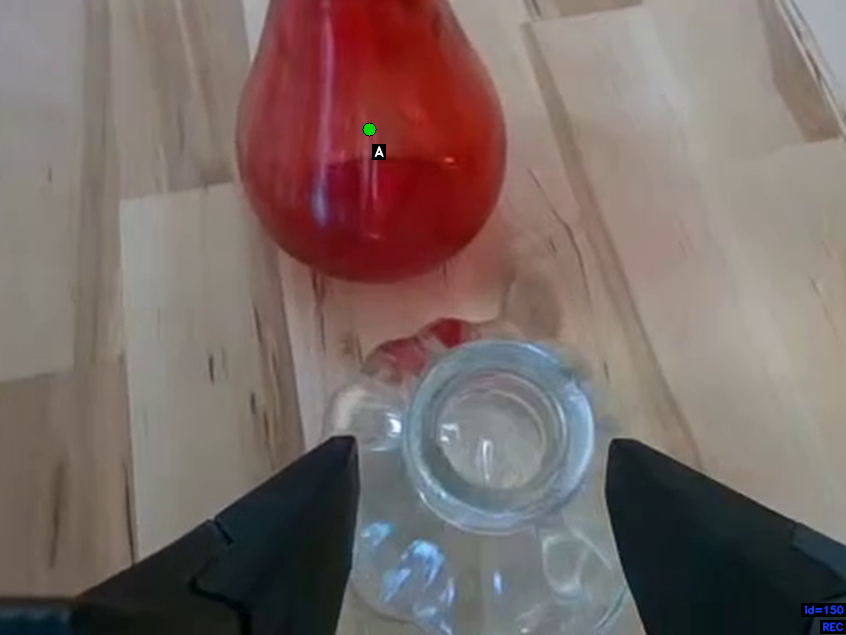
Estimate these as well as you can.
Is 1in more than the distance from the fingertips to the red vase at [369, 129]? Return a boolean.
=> false
